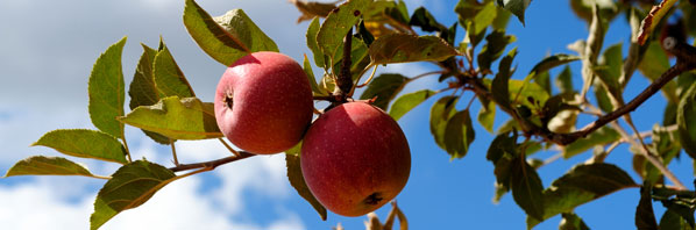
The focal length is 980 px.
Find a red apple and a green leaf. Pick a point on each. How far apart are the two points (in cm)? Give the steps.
Red apple: at (355, 158), depth ~ 60.3 cm
Green leaf: at (176, 119), depth ~ 64.5 cm
Offset in the image plane ~ 12.0 cm
Depth offset = 64.5 - 60.3 = 4.2 cm
Straight-line distance = sqrt(offset in the image plane**2 + depth offset**2) = sqrt(12.0**2 + 4.2**2) = 12.7 cm
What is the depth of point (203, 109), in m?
0.661
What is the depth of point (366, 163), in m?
0.601
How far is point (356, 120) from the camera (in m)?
0.614
